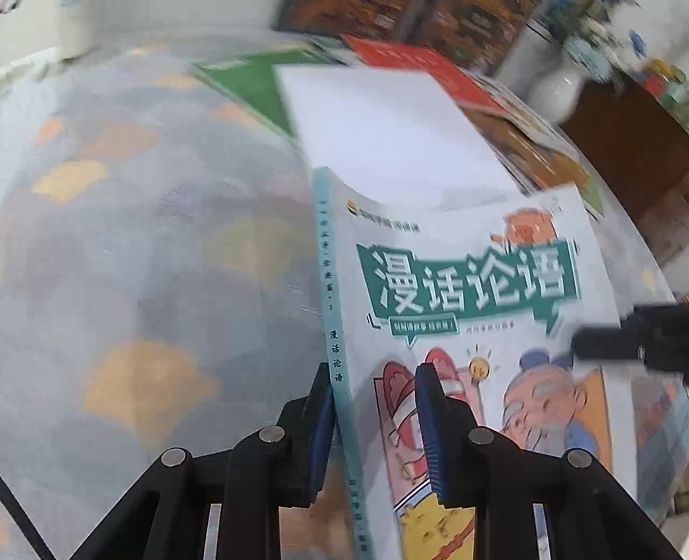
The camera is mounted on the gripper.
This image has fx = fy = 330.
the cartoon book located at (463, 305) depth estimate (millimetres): 151
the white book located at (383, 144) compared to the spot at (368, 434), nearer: spot at (368, 434)
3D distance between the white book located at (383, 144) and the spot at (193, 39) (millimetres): 290
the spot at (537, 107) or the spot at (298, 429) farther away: spot at (537, 107)
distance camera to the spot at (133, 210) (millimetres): 140
